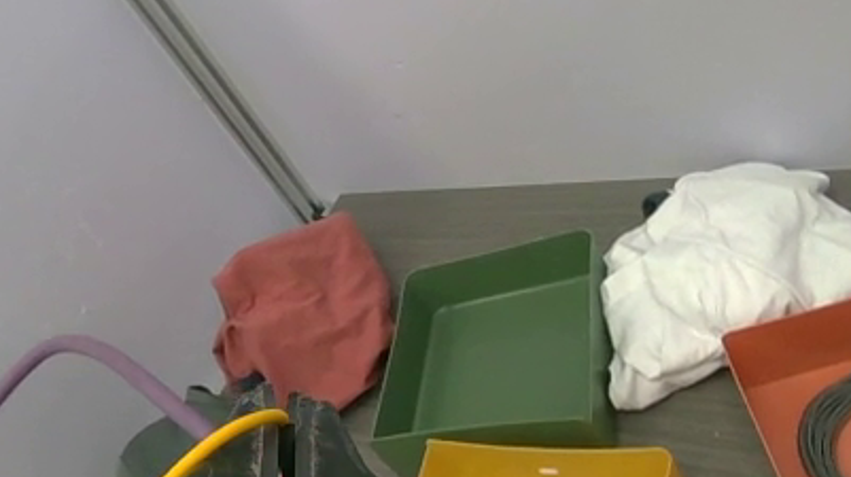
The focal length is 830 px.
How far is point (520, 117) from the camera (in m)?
0.80
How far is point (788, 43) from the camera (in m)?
0.61
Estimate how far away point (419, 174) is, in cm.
95.2
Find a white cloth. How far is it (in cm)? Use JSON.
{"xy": [745, 246], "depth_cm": 60.2}
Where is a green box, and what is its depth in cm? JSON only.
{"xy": [501, 348], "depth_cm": 75.0}
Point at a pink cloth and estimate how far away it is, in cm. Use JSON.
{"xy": [308, 323], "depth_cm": 80.0}
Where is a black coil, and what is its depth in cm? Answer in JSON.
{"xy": [845, 397], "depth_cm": 55.1}
